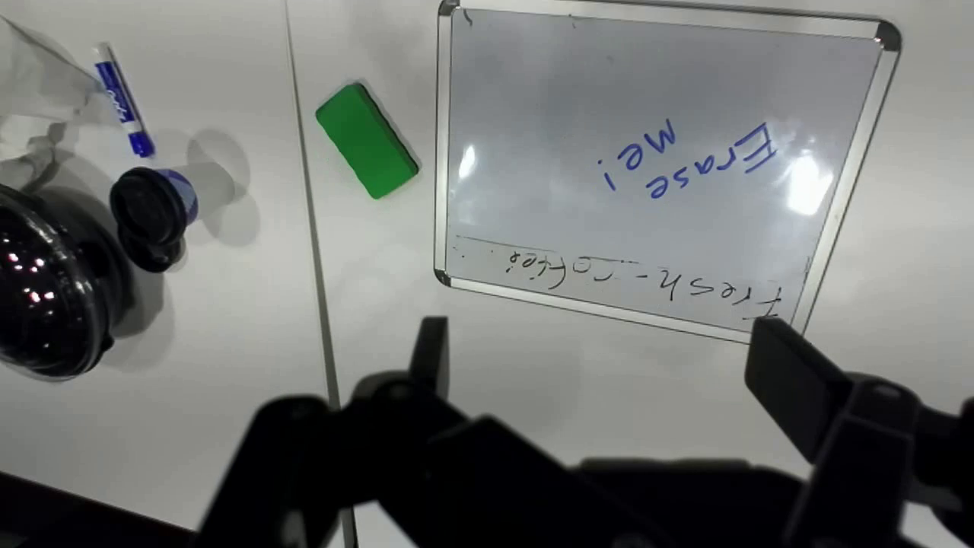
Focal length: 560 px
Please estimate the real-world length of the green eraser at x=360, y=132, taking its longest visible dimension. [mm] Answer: I'd guess 104mm.
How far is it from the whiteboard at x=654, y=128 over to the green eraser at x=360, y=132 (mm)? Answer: About 276mm, straight-line.
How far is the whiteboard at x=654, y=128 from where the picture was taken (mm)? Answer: About 482mm.
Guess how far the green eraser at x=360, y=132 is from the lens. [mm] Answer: Roughly 543mm.
